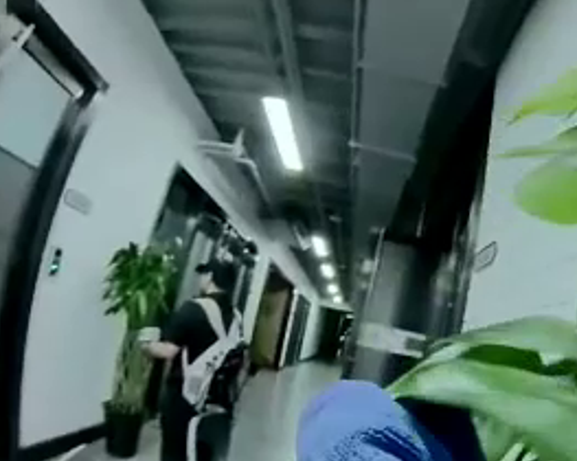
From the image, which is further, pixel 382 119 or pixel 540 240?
pixel 382 119

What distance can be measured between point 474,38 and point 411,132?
97.1cm

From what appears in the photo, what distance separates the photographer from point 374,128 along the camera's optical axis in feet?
9.915

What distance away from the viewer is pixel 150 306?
2719 millimetres

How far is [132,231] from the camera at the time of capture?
10.715ft

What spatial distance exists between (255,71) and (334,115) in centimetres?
87.4

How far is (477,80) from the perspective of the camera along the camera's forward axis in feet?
7.759

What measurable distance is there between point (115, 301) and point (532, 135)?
3.311 metres

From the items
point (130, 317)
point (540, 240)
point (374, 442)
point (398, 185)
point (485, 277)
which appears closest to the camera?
point (374, 442)

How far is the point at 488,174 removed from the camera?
74.77 inches

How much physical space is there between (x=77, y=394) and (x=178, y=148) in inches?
101.81

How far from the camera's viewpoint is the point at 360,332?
3.532 m

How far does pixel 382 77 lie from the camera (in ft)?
8.003

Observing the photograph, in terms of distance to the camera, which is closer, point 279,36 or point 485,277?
point 485,277

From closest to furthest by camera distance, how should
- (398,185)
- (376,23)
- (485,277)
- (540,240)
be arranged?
(540,240)
(485,277)
(376,23)
(398,185)

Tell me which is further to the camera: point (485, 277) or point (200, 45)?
point (200, 45)

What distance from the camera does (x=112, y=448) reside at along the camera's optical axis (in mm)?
2605

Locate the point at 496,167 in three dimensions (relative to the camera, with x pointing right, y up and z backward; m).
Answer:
(1.190, 0.436, -1.765)

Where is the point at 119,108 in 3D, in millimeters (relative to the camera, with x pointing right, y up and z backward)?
(-1434, 1059, -2888)

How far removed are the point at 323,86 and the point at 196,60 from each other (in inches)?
50.26

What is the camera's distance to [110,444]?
2.628 m

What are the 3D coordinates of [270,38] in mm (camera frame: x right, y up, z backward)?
(-206, 1631, -2875)

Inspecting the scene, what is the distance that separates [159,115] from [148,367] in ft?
7.742
